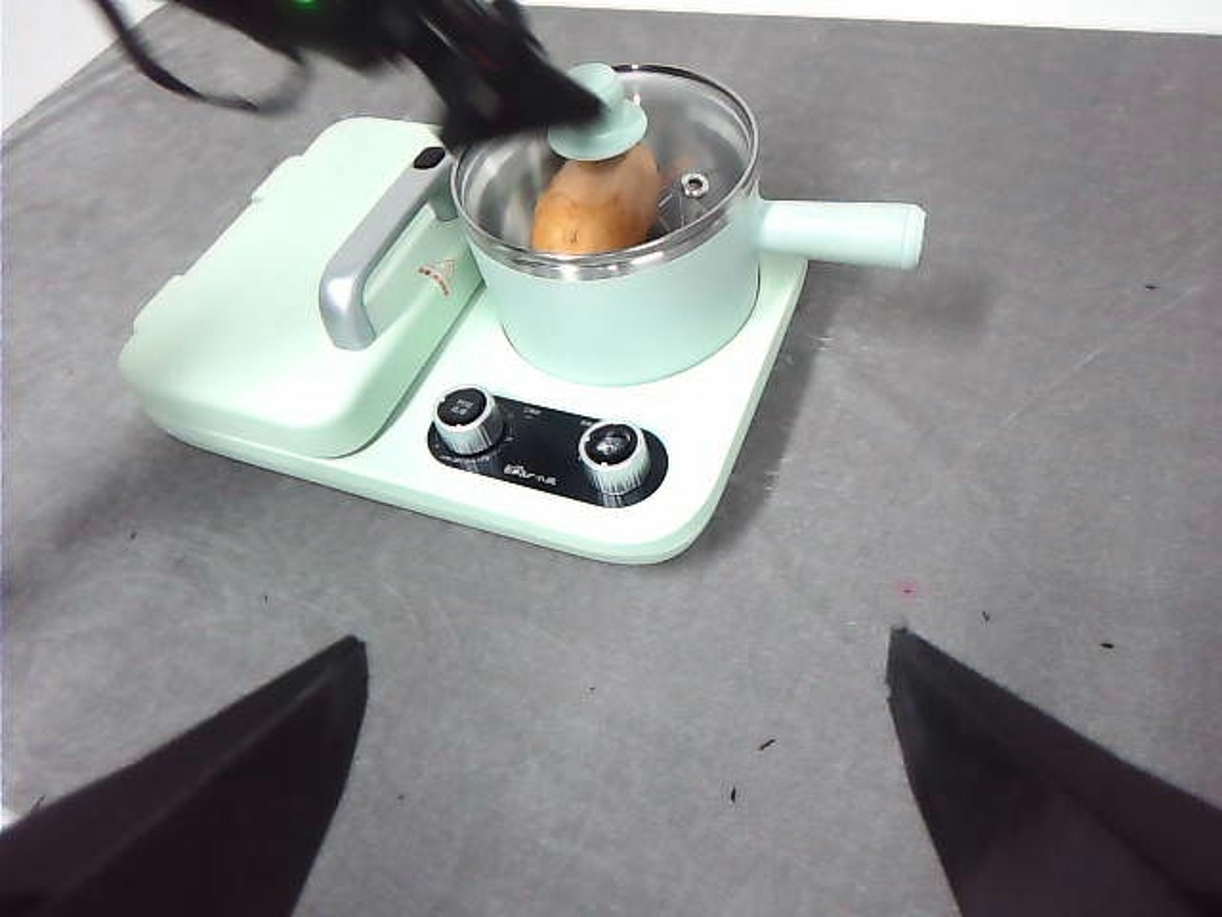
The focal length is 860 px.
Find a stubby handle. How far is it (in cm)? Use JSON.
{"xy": [842, 232], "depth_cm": 42.4}
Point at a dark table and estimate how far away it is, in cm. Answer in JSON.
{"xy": [1032, 476], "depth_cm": 45.7}
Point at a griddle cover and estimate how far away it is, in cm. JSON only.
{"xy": [279, 316], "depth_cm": 48.6}
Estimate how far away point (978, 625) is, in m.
0.414
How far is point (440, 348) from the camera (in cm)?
50.3
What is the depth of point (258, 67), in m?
0.861
